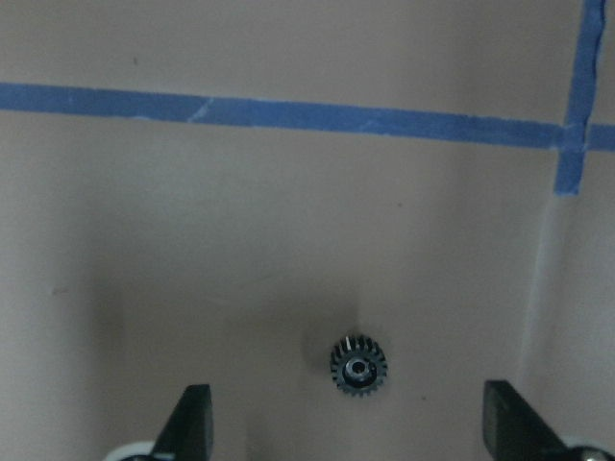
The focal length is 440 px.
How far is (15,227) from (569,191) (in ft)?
0.658

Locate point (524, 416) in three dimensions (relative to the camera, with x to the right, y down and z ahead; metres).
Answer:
(0.058, 0.051, 0.120)

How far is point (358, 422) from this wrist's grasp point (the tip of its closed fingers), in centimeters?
2.3

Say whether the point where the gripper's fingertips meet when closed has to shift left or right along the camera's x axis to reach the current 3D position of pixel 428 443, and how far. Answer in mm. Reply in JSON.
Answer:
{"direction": "right", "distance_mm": 34}

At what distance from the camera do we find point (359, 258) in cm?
16.4

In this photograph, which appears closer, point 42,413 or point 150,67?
point 150,67

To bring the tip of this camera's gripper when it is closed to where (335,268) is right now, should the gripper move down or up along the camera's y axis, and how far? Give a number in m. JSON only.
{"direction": "up", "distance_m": 0.044}

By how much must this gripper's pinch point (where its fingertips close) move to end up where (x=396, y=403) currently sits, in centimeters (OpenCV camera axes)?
(2.1, 1.0, 1.3)

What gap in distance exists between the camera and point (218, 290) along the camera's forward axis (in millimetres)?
165

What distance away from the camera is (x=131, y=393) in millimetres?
171

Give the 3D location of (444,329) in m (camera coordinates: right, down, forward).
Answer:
(0.050, 0.038, 0.169)

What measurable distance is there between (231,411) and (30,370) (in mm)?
78

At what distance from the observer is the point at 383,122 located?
0.156 meters

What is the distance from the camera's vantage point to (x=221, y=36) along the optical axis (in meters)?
0.150

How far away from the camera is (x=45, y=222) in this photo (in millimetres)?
160

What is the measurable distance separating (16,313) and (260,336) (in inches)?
3.60

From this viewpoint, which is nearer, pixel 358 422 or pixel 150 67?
pixel 150 67

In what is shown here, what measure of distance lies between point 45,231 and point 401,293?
0.433 feet

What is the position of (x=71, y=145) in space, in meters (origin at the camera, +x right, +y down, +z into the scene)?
(-0.084, -0.030, 0.156)

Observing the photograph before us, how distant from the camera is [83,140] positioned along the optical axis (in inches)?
6.12

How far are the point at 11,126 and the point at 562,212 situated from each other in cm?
19.9

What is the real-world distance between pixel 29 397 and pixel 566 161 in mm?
220

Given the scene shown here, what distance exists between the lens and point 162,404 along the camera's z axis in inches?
6.79

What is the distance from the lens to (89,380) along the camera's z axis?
170 millimetres
